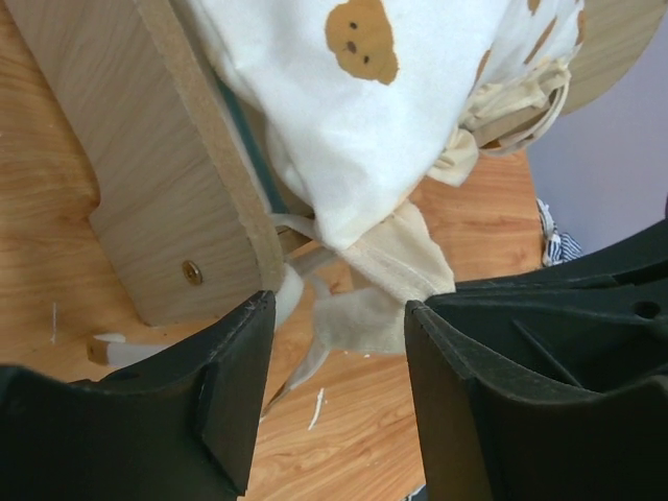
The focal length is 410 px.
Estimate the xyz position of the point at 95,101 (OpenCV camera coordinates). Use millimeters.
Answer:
(-106, -66, 174)

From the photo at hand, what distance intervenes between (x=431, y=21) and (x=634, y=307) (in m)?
0.147

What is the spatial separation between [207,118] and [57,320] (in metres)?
0.164

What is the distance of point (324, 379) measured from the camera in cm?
34.0

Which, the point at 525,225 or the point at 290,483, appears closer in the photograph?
the point at 290,483

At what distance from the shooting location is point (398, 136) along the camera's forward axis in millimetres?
182

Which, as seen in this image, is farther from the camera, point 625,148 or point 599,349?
point 625,148

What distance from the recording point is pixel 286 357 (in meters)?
0.320

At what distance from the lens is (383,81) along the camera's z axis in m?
0.178

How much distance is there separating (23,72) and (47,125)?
0.032 meters

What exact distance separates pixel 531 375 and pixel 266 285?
3.82 inches

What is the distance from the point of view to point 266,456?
0.294 m

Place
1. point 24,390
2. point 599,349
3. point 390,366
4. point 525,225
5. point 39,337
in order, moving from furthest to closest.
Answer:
point 525,225 → point 390,366 → point 39,337 → point 599,349 → point 24,390

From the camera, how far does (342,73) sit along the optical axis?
16.9 cm

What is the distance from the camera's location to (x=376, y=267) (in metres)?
0.166

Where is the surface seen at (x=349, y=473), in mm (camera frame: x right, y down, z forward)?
(7, 184, 340)

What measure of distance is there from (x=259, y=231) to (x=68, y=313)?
0.156 meters

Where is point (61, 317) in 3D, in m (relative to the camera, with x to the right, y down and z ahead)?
(-0.156, 0.036, 0.226)

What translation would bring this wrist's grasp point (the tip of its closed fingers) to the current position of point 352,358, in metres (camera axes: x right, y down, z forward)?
(0.011, 0.075, 0.216)

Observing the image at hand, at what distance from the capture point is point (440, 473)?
0.085 meters

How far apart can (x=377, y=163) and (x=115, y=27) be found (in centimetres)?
10.9

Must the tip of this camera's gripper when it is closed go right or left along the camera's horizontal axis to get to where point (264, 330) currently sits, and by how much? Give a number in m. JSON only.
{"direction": "left", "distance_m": 0.022}

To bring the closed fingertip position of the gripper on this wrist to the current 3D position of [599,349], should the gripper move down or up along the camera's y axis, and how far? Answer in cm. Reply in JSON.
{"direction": "down", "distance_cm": 1.9}

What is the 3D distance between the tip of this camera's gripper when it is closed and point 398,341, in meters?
0.032

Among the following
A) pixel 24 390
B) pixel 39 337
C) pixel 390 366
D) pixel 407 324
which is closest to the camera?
pixel 24 390

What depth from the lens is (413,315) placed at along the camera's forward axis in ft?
0.402

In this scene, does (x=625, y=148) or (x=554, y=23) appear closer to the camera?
(x=554, y=23)
